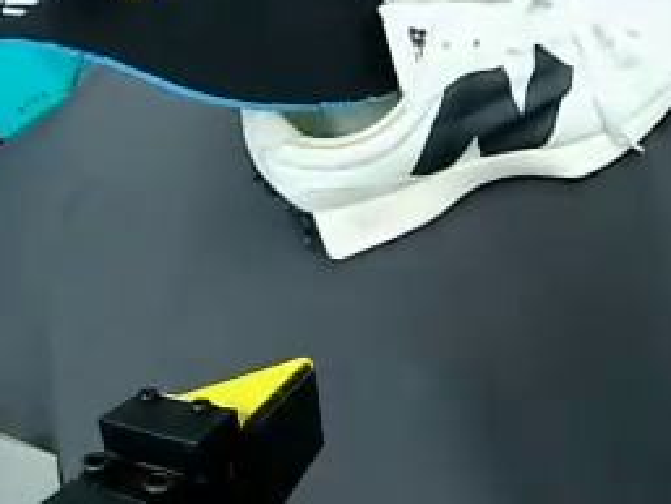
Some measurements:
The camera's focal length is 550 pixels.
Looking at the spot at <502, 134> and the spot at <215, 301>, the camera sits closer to the spot at <502, 134>.
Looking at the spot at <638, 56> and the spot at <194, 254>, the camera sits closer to the spot at <638, 56>.
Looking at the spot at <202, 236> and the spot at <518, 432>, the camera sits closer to the spot at <518, 432>.
